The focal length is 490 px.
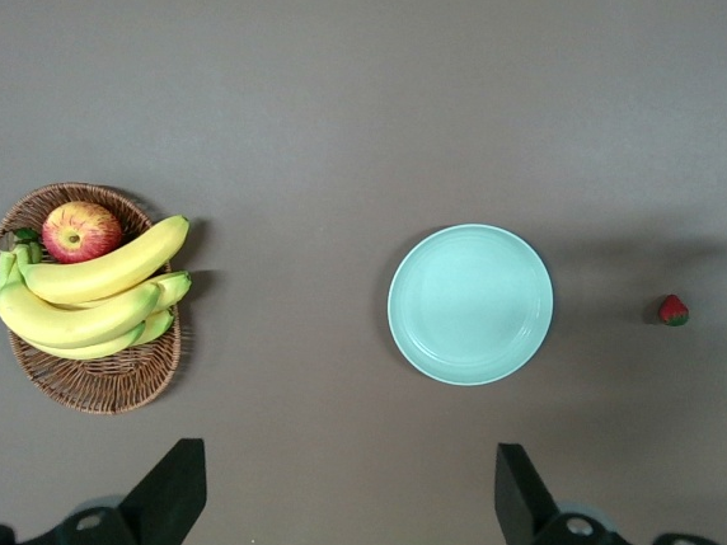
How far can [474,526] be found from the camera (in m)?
0.659

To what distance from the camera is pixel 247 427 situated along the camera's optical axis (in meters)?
0.643

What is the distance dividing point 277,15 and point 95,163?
27.1 cm

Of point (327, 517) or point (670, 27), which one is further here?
point (327, 517)

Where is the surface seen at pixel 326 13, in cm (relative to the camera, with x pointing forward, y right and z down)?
(55.5, -4.1, -28.9)

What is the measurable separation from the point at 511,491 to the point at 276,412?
1.795 ft

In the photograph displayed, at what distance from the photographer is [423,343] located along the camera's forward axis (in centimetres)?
60.7

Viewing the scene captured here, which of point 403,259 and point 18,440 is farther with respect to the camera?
point 18,440

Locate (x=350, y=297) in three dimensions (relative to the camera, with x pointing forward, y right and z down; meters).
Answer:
(0.611, -0.016, 0.032)

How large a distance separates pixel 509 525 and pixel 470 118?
51.3 centimetres

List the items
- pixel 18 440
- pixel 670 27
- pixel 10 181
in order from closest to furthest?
pixel 670 27 < pixel 10 181 < pixel 18 440

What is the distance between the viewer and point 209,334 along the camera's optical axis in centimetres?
62.4

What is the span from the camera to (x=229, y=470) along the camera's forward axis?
2.147 ft

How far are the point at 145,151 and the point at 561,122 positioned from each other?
487 millimetres

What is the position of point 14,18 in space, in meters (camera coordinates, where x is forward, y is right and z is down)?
(0.565, -0.385, -0.281)

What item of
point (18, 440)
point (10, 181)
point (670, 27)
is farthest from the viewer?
point (18, 440)

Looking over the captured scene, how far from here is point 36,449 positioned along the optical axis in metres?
0.654

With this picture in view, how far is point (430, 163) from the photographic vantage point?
22.88 inches

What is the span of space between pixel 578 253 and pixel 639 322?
122 millimetres

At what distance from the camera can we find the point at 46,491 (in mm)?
664

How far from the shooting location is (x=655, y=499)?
645 mm

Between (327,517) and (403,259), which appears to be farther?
(327,517)

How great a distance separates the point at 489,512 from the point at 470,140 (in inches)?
19.35
